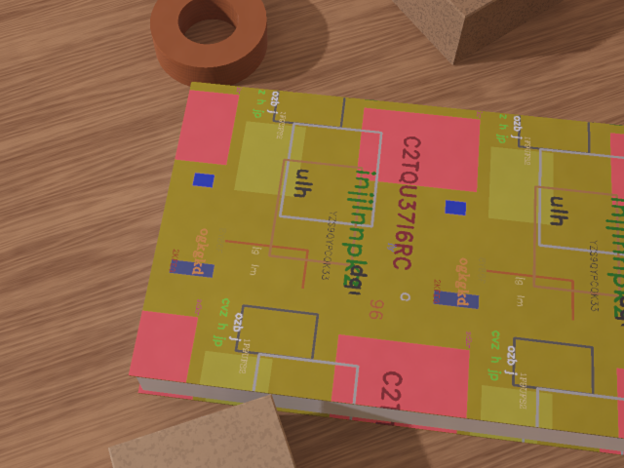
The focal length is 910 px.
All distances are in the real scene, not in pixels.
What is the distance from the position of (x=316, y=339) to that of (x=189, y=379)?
2.23 inches

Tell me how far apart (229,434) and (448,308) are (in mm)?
110

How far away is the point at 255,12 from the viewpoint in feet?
1.581

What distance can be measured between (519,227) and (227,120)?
147 millimetres

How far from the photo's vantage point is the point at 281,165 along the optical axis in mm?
432

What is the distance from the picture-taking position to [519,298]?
40.4cm

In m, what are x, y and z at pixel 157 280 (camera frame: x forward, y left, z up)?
(0.405, 0.069, -0.021)

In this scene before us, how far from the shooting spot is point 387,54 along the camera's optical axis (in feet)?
1.622

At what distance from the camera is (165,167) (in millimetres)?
461

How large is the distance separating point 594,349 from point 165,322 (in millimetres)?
184

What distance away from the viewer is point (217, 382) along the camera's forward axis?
385 mm

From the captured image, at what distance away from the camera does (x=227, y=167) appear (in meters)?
0.431

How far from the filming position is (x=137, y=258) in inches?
17.27

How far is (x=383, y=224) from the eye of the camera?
419 millimetres

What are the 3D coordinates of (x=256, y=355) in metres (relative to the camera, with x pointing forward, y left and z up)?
(0.390, 0.024, -0.052)

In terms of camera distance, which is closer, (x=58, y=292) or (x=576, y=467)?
(x=576, y=467)

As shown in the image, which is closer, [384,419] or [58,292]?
[384,419]

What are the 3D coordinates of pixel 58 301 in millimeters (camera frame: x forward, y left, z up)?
(428, 120, -32)

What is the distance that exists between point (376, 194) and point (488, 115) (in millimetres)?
71

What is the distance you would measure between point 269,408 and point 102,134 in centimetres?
18.1
